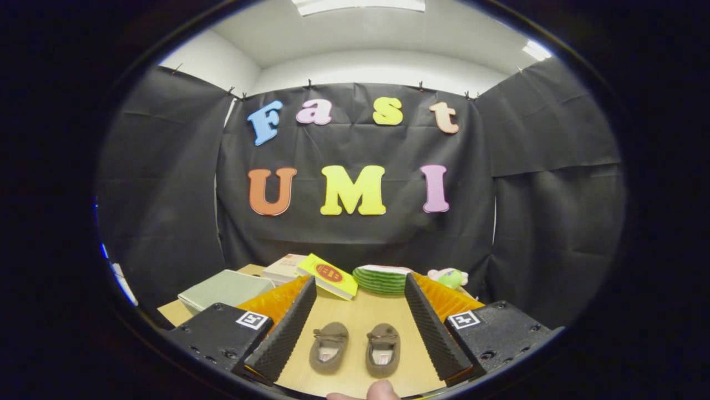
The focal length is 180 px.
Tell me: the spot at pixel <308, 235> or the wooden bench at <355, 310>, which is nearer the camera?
wooden bench at <355, 310>
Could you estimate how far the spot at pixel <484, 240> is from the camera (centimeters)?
93.0
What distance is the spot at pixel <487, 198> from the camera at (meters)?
0.922
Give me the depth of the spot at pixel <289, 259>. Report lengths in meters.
0.795
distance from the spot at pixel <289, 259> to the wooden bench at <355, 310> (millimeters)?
431
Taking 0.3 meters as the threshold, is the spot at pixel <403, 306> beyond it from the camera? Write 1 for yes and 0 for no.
1
